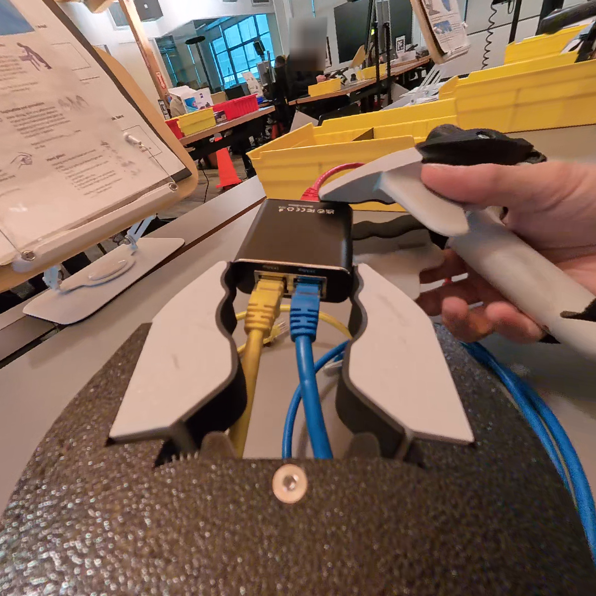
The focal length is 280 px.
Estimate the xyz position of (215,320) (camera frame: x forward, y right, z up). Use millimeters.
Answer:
(90, -27, -7)

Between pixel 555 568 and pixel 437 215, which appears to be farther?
pixel 437 215

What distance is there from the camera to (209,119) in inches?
71.78

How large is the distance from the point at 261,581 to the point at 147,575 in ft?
0.052

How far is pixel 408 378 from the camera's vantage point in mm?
74

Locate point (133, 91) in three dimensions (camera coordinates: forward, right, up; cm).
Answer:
(40.8, -24.6, 30.9)

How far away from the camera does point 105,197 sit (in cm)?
34.4

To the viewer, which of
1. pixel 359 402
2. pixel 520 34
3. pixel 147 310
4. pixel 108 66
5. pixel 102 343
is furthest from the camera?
pixel 520 34

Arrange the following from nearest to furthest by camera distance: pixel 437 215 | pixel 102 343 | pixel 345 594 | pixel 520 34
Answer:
pixel 345 594, pixel 437 215, pixel 102 343, pixel 520 34

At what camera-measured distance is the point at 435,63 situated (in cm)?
90.5

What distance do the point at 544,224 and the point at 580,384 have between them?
0.354ft

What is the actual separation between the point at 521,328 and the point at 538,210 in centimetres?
6.0

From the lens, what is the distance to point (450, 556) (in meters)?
0.043

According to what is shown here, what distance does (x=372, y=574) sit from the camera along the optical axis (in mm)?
41

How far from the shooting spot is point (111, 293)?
0.401 metres

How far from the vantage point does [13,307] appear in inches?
17.46

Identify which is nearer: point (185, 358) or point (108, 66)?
point (185, 358)

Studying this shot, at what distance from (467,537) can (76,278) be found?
584mm

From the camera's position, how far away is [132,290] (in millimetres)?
403

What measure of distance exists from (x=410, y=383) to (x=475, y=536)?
0.103ft

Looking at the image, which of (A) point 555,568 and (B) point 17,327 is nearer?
(A) point 555,568

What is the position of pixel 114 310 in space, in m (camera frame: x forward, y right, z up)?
(0.370, -0.244, -0.017)

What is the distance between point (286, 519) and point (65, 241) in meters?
0.371
